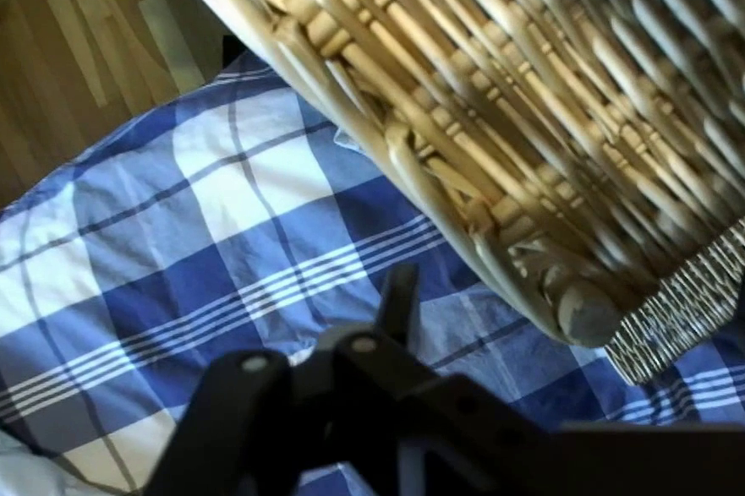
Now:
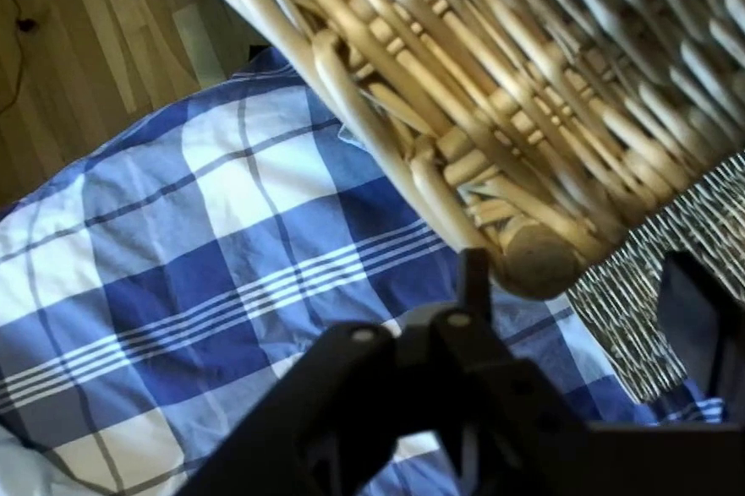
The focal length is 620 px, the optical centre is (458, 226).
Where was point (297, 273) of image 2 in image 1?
[297, 273]
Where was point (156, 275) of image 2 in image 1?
[155, 281]
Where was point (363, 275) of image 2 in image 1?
[363, 273]
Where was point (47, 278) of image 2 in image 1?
[45, 288]
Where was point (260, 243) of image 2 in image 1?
[258, 246]
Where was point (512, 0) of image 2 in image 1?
[557, 87]
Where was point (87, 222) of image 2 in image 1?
[81, 231]
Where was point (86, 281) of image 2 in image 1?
[85, 290]
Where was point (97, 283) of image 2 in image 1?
[96, 291]
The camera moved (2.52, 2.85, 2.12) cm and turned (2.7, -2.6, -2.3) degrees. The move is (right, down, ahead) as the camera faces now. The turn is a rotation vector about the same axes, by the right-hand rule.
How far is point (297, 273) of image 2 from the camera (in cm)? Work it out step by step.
In image 1: (297, 273)
Lens distortion: small
Without the rotation = (297, 273) rotated by (-2.7, 2.6, 2.3) degrees = (324, 296)
Shift in x = 324 - 297 = 27 px
Pixels from centre = 324 - 458 = -134 px
Depth = (focal length * move right - pixels from centre * move ahead) / shift = (620 * 2.52 - (-134) * 2.12) / 27 = (1562.4 - (-284.08)) / 27 = 1846.48 / 27 = 68.4 cm
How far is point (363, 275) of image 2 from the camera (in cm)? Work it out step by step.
In image 1: (363, 273)
Lens distortion: small
Without the rotation = (363, 273) rotated by (-2.7, 2.6, 2.3) degrees = (389, 299)
Shift in x = 389 - 363 = 26 px
Pixels from centre = 389 - 458 = -69 px
Depth = (focal length * move right - pixels from centre * move ahead) / shift = (620 * 2.52 - (-69) * 2.12) / 26 = (1562.4 - (-146.28)) / 26 = 1708.68 / 26 = 65.7 cm
